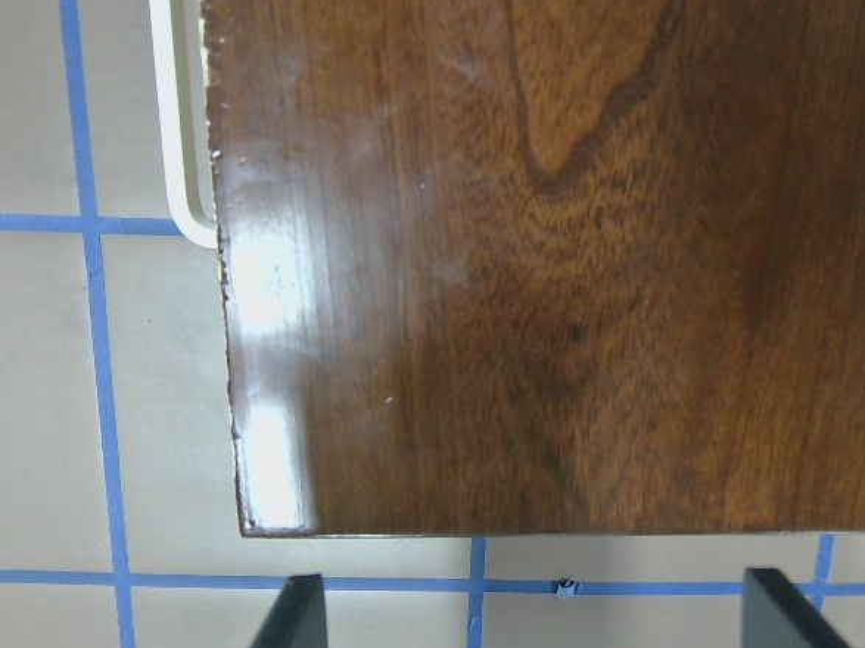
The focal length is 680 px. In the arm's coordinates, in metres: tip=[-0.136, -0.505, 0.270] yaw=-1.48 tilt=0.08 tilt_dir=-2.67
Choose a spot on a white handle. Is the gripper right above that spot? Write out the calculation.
White handle: at (176, 133)
Going straight down, the gripper lands at: (506, 467)
Gap right in the picture ≈ -0.119 m
Gap up in the picture ≈ 0.118 m
Picture right, in the arm's axes = (cos(yaw), sin(yaw)) = (cos(-1.48), sin(-1.48)) = (0.091, -0.996)
Picture up, in the arm's axes = (-sin(yaw), cos(yaw)) = (0.996, 0.091)
Move = gap right * picture right + gap up * picture up = -0.119 * (0.091, -0.996) + 0.118 * (0.996, 0.091) = (0.107, 0.129) m
Target = tip + move = (-0.136, -0.505) + (0.107, 0.129) = (-0.029, -0.376) m
Distance to move = sqrt(0.107^2 + 0.129^2) = 0.168 m
Lined up (within 0.02 m)? 0.168 >= 0.02, so no
